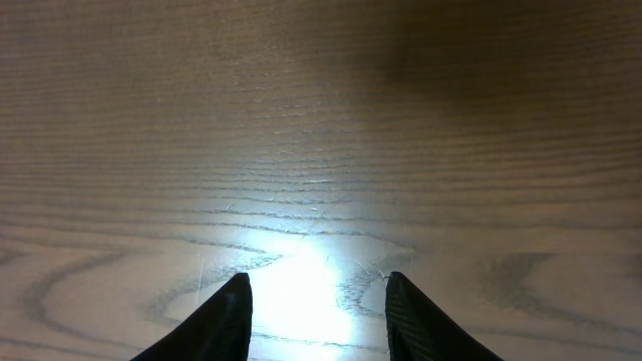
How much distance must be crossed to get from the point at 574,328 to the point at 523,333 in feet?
0.097

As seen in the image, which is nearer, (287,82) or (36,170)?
(287,82)

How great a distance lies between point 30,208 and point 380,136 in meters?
0.242

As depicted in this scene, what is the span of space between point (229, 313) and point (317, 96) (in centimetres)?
14.3

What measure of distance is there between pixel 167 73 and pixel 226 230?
10.3 cm

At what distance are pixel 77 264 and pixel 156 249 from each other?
0.207 ft

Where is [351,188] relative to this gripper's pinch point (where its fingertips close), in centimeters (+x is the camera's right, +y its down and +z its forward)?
(2.1, -2.9, 10.3)

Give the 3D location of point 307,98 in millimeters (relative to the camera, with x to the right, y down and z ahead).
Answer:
(-6, -47, 190)

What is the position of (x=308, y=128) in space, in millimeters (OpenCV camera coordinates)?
(-6, -30, 194)

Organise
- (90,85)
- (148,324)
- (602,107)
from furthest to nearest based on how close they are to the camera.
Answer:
(148,324)
(90,85)
(602,107)

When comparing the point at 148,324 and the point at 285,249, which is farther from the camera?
the point at 148,324

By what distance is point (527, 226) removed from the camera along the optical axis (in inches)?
7.51

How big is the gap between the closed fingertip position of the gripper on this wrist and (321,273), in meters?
0.118

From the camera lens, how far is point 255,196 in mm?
205

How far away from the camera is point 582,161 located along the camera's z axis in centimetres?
18.1

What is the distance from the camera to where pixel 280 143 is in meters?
0.197

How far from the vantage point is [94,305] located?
23.3 centimetres

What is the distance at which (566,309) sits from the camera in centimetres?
19.7

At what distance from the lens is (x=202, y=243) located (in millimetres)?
215

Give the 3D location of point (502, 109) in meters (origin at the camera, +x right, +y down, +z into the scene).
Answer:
(0.103, -0.039, 0.181)

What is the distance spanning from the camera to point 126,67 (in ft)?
0.648

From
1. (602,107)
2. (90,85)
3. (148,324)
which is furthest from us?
(148,324)

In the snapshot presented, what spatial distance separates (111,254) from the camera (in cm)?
22.4

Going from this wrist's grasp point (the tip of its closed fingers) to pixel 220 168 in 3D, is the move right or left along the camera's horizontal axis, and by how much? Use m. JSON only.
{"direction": "left", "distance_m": 0.061}

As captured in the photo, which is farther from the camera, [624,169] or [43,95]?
[43,95]

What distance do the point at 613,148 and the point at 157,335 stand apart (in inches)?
12.28

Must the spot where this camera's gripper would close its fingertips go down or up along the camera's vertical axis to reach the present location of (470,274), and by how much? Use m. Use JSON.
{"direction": "down", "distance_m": 0.024}
